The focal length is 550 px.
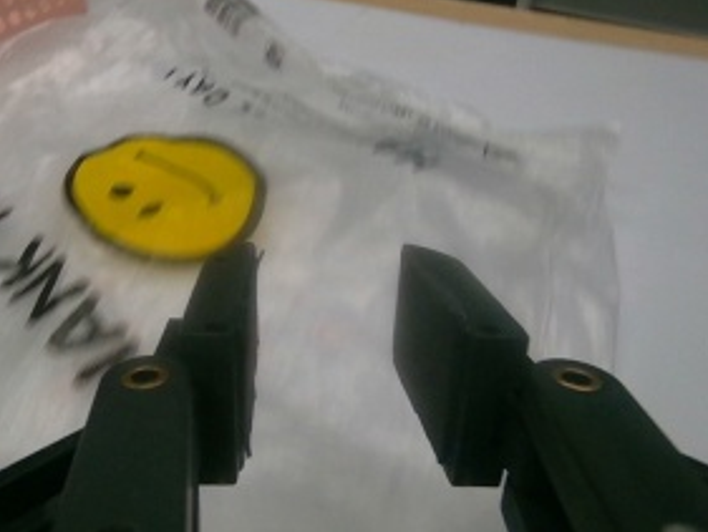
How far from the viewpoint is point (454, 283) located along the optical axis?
9.0 centimetres

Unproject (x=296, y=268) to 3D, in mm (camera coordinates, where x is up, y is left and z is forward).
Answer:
(-1, 26, 242)

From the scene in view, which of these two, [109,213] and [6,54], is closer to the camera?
[109,213]

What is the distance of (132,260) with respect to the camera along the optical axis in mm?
241

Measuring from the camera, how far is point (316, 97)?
342 millimetres

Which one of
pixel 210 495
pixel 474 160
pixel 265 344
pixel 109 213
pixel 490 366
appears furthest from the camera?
pixel 474 160

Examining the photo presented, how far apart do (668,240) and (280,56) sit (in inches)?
10.13

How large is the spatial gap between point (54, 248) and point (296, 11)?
297mm

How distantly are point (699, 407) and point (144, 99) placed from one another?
32.7cm

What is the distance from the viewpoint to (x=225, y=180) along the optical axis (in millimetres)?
277

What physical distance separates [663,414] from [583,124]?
186 mm

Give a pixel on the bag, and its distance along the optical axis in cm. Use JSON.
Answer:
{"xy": [167, 200], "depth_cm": 26.3}

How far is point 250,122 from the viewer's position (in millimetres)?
321

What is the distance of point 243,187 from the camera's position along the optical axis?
0.273 metres

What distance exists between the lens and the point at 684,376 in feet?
0.708

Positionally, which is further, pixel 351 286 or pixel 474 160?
pixel 474 160

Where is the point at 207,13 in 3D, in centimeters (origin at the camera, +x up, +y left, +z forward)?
(19.4, 11.3, 41.1)

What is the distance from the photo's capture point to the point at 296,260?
0.245m
